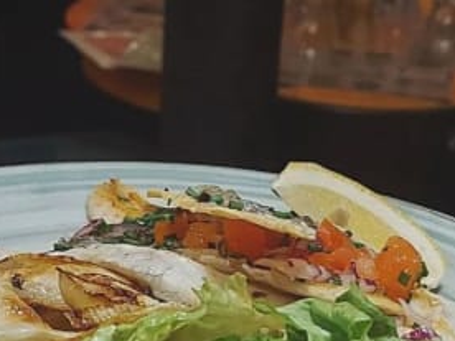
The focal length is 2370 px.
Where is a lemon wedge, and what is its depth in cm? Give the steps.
Location: (355, 211)
Edge pixels: (282, 172), (445, 262)
Span in pixels = √((445 - 282)² + (262 - 172)²) = 186 px
Actual span ≈ 6.4 cm
Distance from the camera = focal length · actual span / span in pixels = 2370 · 6.4 / 186 = 81.5 cm
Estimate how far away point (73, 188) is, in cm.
86.6
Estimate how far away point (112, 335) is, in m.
0.686
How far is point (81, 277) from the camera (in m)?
0.730
